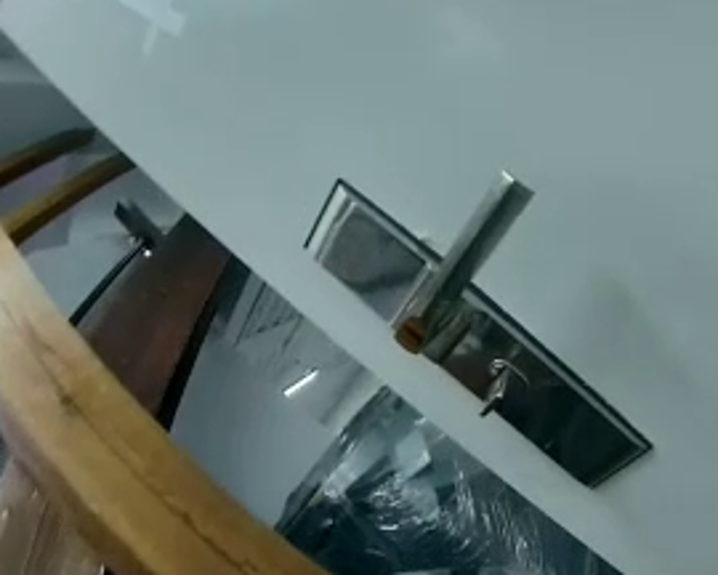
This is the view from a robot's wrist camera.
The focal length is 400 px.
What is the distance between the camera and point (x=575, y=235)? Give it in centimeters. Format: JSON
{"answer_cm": 24.2}

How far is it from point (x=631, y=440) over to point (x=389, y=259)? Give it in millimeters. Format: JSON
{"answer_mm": 234}

